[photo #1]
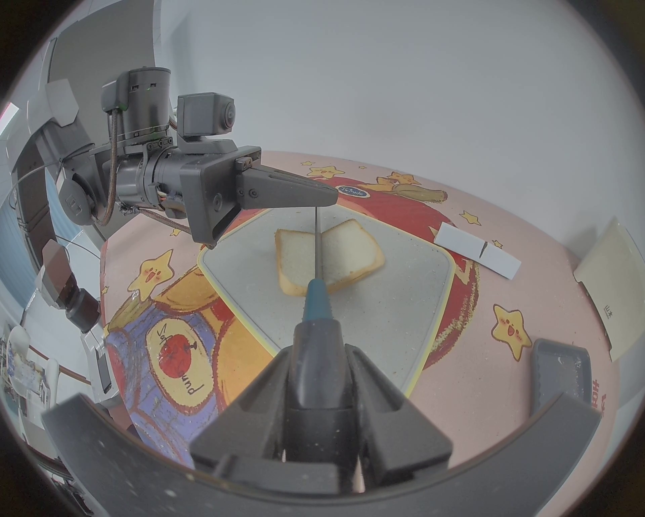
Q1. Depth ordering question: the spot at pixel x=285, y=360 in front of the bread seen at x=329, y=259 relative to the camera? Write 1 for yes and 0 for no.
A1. 1

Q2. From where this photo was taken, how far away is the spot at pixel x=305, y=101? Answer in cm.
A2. Close to 37.8 cm.

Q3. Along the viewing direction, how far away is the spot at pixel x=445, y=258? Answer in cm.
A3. Estimated at 17.8 cm.

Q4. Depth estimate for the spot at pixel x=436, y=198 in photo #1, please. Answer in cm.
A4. Around 28.6 cm.

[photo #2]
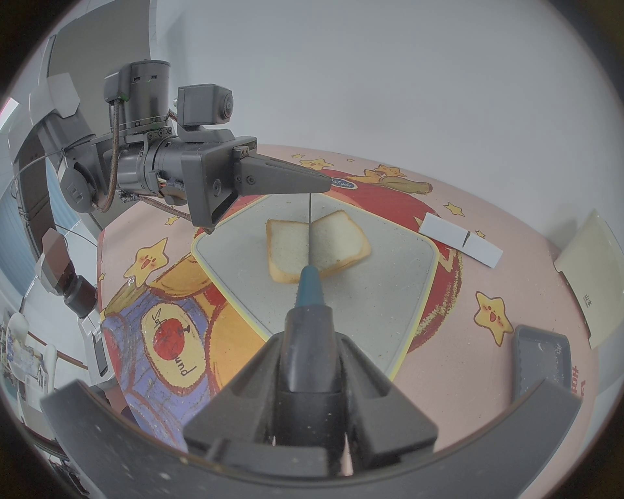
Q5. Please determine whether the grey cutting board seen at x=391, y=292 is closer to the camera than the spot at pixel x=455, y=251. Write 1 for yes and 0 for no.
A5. 1

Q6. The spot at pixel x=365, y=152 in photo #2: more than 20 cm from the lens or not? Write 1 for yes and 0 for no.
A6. 1

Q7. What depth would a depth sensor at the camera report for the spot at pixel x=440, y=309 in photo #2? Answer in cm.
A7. The camera is 13.0 cm from the spot at pixel x=440, y=309 in photo #2.

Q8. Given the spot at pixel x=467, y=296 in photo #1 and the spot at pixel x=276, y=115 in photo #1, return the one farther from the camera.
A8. The spot at pixel x=276, y=115 in photo #1 is deeper.

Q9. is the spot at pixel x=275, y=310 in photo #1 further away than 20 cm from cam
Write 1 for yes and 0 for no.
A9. 0

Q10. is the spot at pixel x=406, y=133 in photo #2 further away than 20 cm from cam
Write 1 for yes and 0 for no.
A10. 1

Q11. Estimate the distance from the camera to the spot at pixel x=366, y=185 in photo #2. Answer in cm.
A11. 29.1 cm from the camera.

